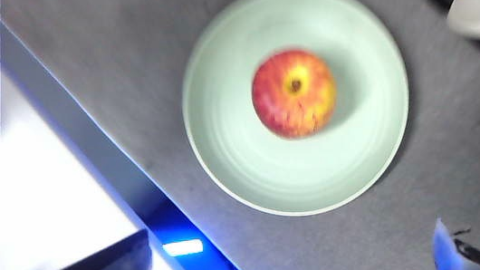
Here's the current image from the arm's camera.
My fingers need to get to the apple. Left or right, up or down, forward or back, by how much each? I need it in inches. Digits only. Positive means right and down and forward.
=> (-0.1, -0.5, 8.1)
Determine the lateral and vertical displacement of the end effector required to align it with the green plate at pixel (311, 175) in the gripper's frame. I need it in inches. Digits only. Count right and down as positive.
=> (0.5, 2.9)
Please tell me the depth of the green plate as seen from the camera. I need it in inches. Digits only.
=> 14.8
